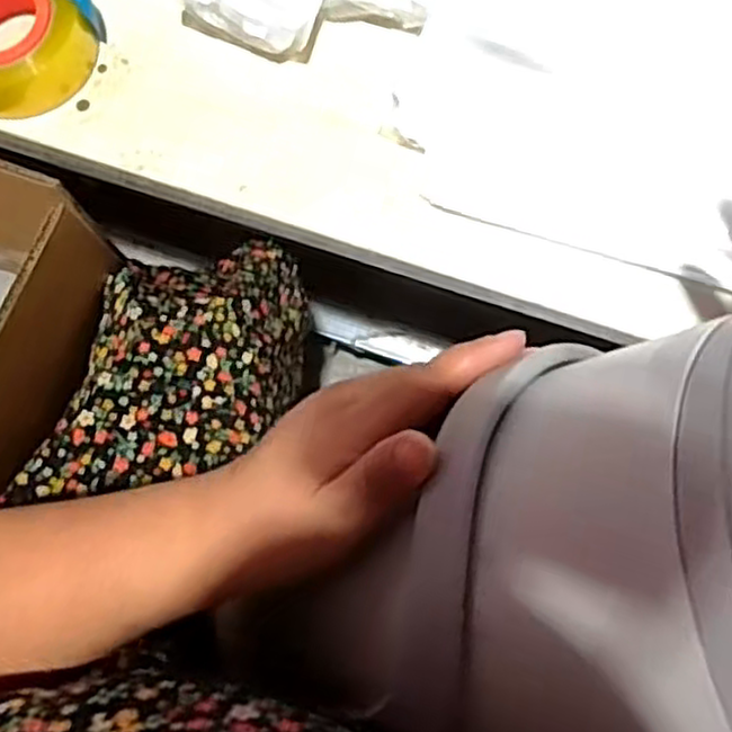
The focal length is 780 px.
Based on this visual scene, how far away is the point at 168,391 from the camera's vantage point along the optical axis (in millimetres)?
506

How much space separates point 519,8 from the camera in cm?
50.1

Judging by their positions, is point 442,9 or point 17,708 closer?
point 17,708

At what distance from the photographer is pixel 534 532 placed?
0.248 meters

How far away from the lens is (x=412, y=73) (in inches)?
20.22

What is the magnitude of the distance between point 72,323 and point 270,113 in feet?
0.649

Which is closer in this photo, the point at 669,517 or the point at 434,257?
the point at 669,517

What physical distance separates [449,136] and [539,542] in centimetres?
33.9

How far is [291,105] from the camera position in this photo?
1.765 ft

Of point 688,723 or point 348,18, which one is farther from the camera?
point 348,18

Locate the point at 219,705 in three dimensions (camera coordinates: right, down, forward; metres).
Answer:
(-0.051, 0.112, 0.306)

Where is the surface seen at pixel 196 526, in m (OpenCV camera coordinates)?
(-0.065, 0.057, 0.323)

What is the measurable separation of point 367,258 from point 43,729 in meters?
0.315

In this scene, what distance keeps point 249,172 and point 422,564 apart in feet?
1.104

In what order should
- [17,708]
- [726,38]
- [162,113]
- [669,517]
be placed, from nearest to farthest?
[669,517]
[17,708]
[726,38]
[162,113]

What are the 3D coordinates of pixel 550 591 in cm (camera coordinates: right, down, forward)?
(5.2, 6.0, 24.0)

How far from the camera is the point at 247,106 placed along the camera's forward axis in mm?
539

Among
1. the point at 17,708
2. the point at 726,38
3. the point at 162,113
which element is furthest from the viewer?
the point at 162,113

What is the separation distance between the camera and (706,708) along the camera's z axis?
206 mm

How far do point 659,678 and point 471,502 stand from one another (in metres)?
0.075

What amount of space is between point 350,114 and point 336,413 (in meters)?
0.293

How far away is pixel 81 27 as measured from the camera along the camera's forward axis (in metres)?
0.512

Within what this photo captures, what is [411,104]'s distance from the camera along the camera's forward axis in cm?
51.1
